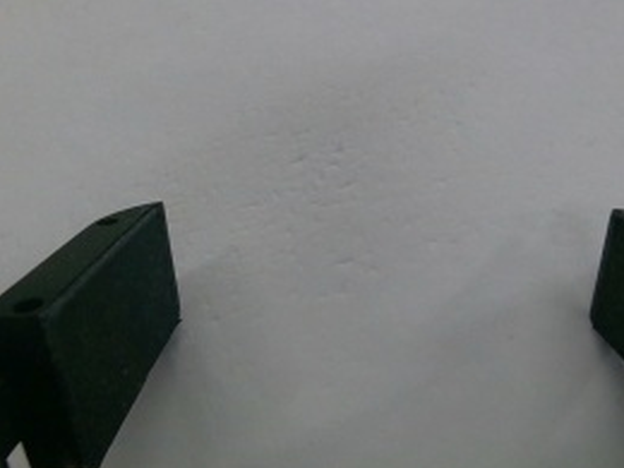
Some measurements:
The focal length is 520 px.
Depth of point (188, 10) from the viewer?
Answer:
About 14.3 centimetres.
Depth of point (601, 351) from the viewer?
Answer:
About 9.6 centimetres.
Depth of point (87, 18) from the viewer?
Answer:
About 14.4 centimetres.
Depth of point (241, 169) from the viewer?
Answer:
About 12.0 centimetres.
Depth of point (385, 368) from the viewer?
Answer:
About 9.8 centimetres.
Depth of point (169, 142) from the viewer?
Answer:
About 12.4 centimetres.
